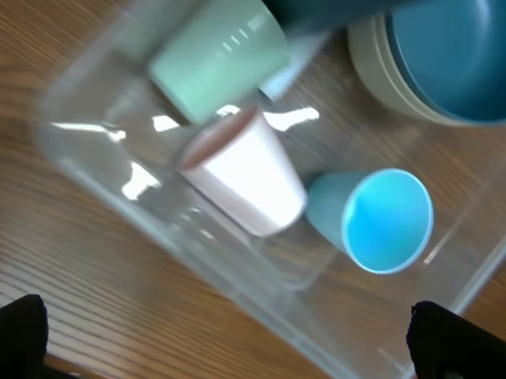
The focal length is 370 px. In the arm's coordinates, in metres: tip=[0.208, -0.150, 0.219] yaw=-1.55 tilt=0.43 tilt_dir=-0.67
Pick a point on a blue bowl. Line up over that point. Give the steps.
Blue bowl: pixel (487, 41)
Going straight down, the gripper lands at: (155, 188)
Offset right in the picture: about 0.293 m
Offset up in the picture: about 0.135 m
Picture right, in the arm's axes = (cos(yaw), sin(yaw)) = (cos(-1.55), sin(-1.55)) = (0.021, -1.000)
Picture up, in the arm's axes = (-sin(yaw), cos(yaw)) = (1.000, 0.021)
Move = offset right * picture right + offset up * picture up = 0.293 * (0.021, -1.000) + 0.135 * (1.000, 0.021) = (0.141, -0.290) m
Target = tip + move = (0.208, -0.150) + (0.141, -0.290) = (0.349, -0.440) m
Length of the move = sqrt(0.141^2 + (-0.290)^2) = 0.322 m
Lined up already (within 0.02 m)? 0.322 >= 0.02, so no
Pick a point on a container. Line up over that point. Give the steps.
Container: pixel (492, 171)
Going straight down, the gripper lands at: (155, 188)
Offset right in the picture: about 0.366 m
Offset up in the picture: about 0.011 m
Picture right, in the arm's axes = (cos(yaw), sin(yaw)) = (cos(-1.55), sin(-1.55)) = (0.021, -1.000)
Picture up, in the arm's axes = (-sin(yaw), cos(yaw)) = (1.000, 0.021)
Move = offset right * picture right + offset up * picture up = 0.366 * (0.021, -1.000) + 0.011 * (1.000, 0.021) = (0.019, -0.366) m
Target = tip + move = (0.208, -0.150) + (0.019, -0.366) = (0.227, -0.516) m
Length of the move = sqrt(0.019^2 + (-0.366)^2) = 0.366 m
Lined up already (within 0.02 m)? 0.366 >= 0.02, so no
